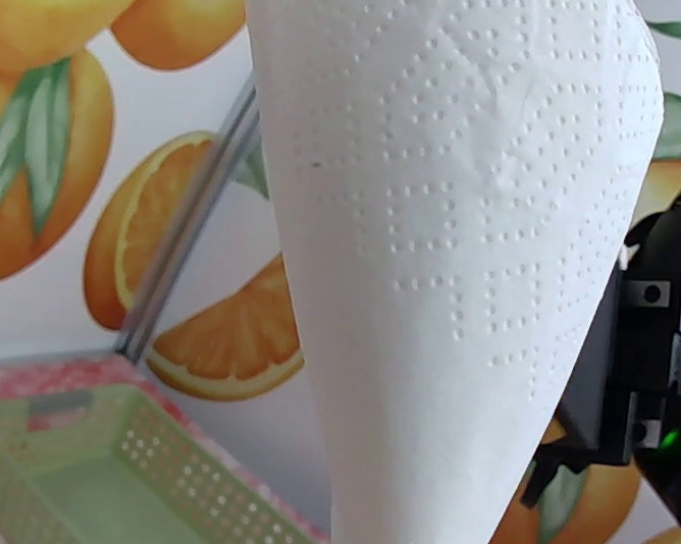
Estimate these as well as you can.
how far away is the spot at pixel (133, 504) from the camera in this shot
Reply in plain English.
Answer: From the viewpoint of this photo, the spot at pixel (133, 504) is 612mm away.
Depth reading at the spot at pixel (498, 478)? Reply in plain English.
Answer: The spot at pixel (498, 478) has a depth from the camera of 68mm.
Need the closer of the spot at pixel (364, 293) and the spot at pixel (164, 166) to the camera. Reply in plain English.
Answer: The nearer to the camera, of the spot at pixel (364, 293) and the spot at pixel (164, 166), is the spot at pixel (364, 293).
